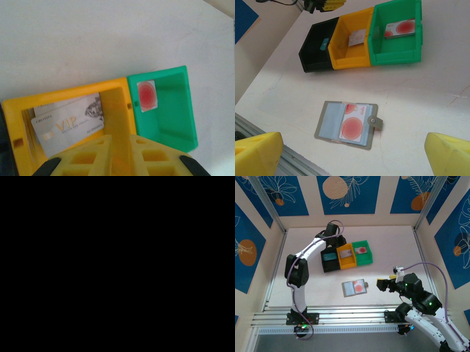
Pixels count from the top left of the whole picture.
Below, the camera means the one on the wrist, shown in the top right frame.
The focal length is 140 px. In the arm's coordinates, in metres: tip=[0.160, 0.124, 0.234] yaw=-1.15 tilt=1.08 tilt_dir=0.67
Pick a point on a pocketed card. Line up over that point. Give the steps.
Pocketed card: at (352, 127)
Going straight down, the gripper lands at: (402, 164)
Offset right in the picture: about -0.098 m
Offset up in the picture: about 0.078 m
Picture right, in the arm's axes = (cos(yaw), sin(yaw)) = (cos(-1.15), sin(-1.15)) = (0.408, -0.913)
Picture up, in the arm's axes = (-sin(yaw), cos(yaw)) = (0.913, 0.408)
Move = offset right * picture right + offset up * picture up = -0.098 * (0.408, -0.913) + 0.078 * (0.913, 0.408) = (0.031, 0.121) m
New position = tip + move = (0.160, 0.124) + (0.031, 0.121) = (0.191, 0.245) m
Length of the move = sqrt(0.031^2 + 0.121^2) = 0.125 m
Lined up to begin with (within 0.02 m)? 0.125 >= 0.02, so no
